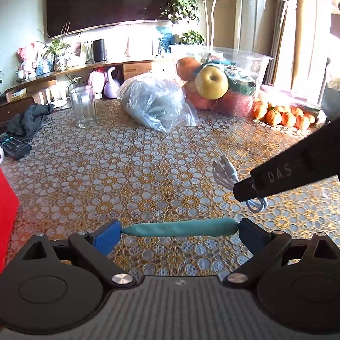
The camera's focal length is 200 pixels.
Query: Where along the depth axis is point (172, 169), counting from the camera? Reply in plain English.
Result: 10.4 inches, roughly.
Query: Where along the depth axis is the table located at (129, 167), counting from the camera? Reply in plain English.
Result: 10.6 inches, roughly.
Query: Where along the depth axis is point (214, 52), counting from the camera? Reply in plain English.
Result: 17.2 inches, roughly.
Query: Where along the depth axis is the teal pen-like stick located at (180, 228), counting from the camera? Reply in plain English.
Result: 5.5 inches, roughly.
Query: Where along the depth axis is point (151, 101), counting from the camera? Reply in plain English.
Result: 12.4 inches, roughly.
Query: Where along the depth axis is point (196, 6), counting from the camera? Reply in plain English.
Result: 44.3 inches, roughly.
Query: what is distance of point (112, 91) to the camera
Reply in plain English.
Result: Roughly 57.5 inches from the viewpoint.
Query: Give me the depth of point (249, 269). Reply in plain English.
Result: About 2.4 inches from the camera.
